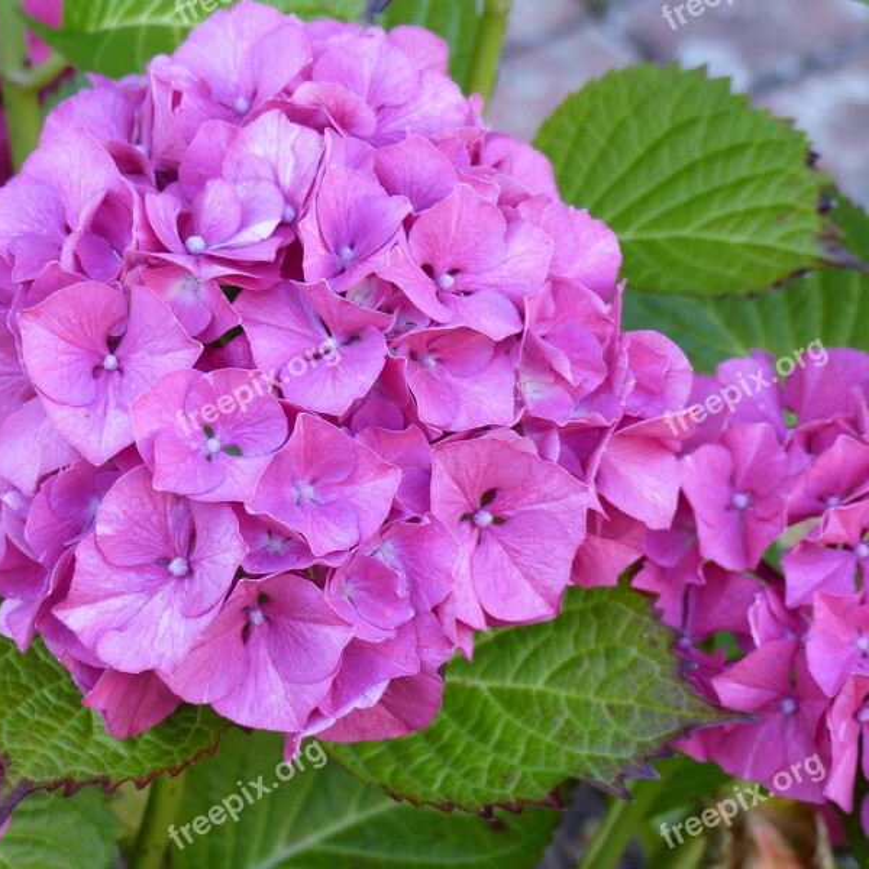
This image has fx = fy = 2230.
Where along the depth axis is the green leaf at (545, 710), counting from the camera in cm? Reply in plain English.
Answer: 54 cm.
